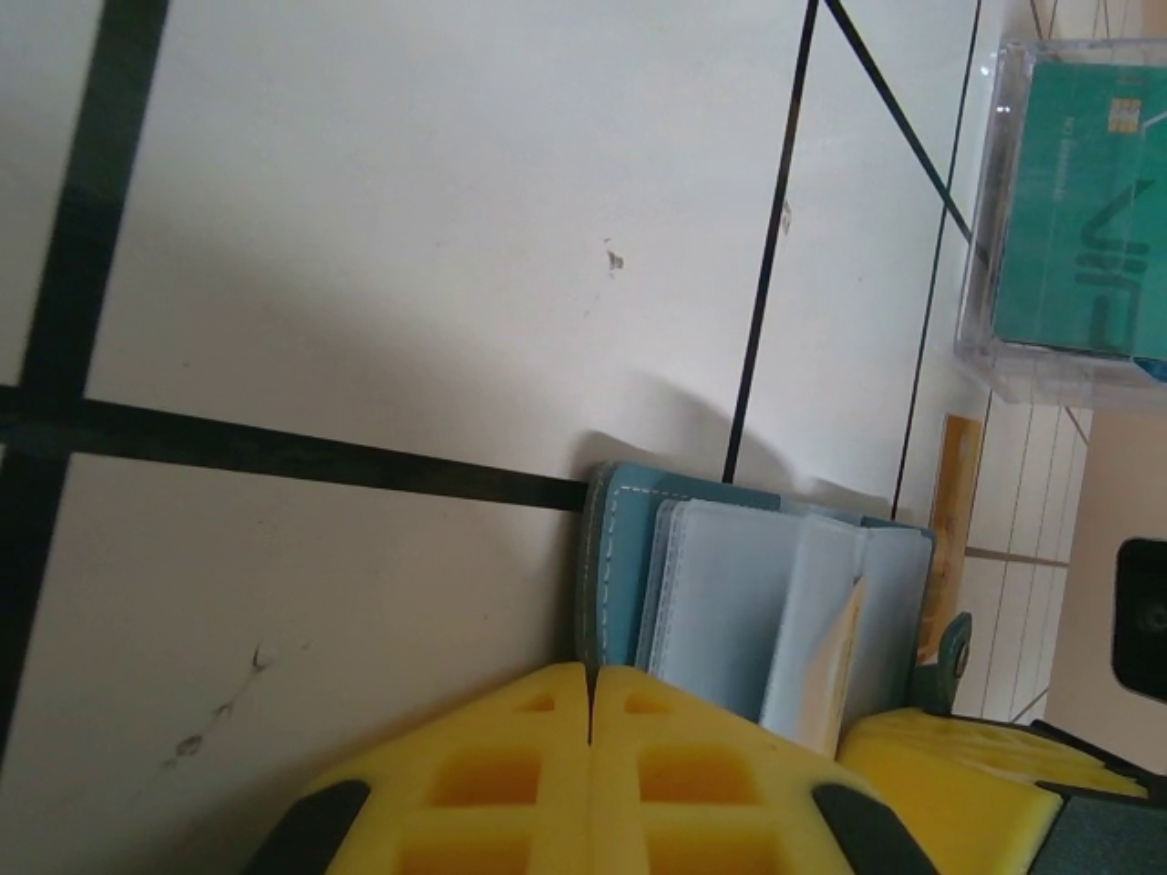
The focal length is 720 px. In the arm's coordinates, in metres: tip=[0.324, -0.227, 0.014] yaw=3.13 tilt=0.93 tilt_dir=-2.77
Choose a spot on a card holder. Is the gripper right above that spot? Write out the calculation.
Card holder: at (732, 595)
Going straight down, the gripper lands at: (556, 690)
Offset right in the picture ≈ 0.031 m
Offset up in the picture ≈ 0.006 m
Picture right, in the arm's axes = (cos(yaw), sin(yaw)) = (cos(3.13), sin(3.13)) = (-1.000, 0.012)
Picture up, in the arm's axes = (-sin(yaw), cos(yaw)) = (-0.012, -1.000)
Move = offset right * picture right + offset up * picture up = 0.031 * (-1.000, 0.012) + 0.006 * (-0.012, -1.000) = (-0.031, -0.006) m
Target = tip + move = (0.324, -0.227) + (-0.031, -0.006) = (0.293, -0.233) m
Distance to move = sqrt((-0.031)^2 + (-0.006)^2) = 0.032 m
Lined up (within 0.02 m)? 0.032 >= 0.02, so no
